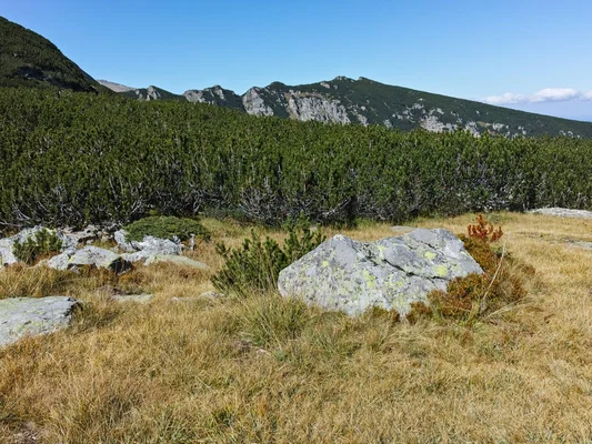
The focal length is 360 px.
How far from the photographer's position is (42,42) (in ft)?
215

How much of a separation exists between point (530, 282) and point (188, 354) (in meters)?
6.07

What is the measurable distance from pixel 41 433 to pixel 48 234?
7.50 meters

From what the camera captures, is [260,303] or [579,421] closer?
[579,421]

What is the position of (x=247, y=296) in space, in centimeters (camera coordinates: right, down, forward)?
(-76, 116, 555)

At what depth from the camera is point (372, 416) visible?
2.98m

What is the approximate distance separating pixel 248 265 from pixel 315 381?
2.91 meters

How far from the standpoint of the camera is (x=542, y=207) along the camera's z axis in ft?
66.7

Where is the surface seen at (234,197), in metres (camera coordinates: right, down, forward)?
(-2.62, -1.07, 15.42)

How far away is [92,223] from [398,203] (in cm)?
1231

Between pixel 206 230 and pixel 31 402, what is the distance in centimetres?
982

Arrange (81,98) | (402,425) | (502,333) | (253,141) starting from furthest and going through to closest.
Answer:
(81,98) > (253,141) > (502,333) > (402,425)

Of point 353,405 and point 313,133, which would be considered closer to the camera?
point 353,405

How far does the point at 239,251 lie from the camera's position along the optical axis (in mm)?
6266

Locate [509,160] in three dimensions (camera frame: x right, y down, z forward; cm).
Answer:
(1132, -328, 1922)

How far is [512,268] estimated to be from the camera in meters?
6.92

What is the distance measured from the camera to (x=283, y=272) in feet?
19.1

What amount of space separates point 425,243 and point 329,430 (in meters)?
4.34

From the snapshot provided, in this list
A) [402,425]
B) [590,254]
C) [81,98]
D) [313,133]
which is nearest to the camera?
[402,425]

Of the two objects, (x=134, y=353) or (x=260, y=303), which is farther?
(x=260, y=303)

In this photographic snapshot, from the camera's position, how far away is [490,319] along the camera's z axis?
5065 mm

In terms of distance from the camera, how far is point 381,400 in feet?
10.7

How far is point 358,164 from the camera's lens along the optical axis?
1641 cm
